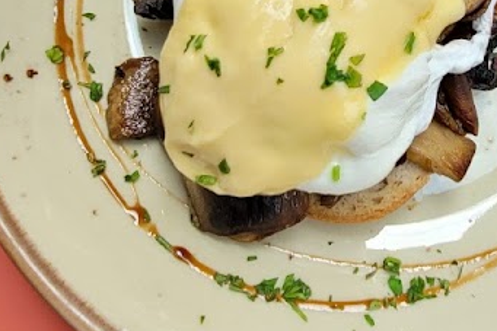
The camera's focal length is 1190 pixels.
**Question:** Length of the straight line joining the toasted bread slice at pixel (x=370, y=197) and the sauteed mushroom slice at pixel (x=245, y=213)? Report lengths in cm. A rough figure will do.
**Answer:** 4 centimeters

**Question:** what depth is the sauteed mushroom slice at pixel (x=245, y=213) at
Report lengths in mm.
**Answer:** 363 millimeters

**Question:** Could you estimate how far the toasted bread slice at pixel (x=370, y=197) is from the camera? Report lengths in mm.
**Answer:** 379 millimeters

